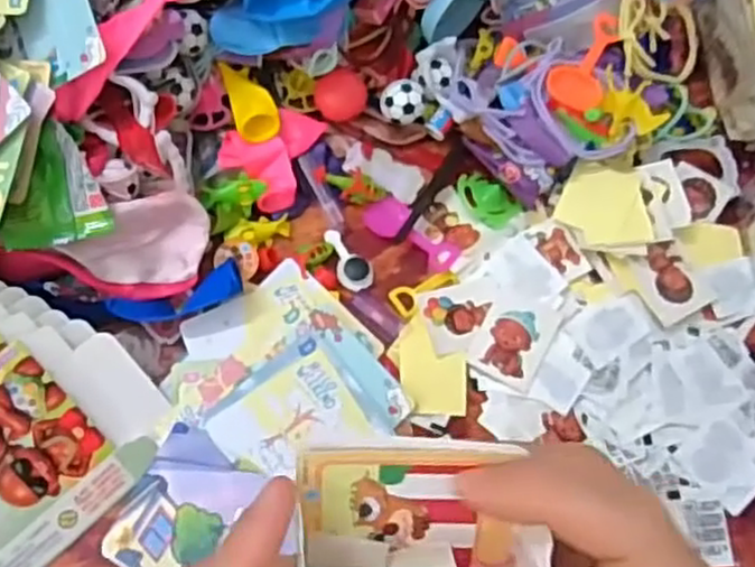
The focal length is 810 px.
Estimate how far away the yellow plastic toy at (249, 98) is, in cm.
40.5
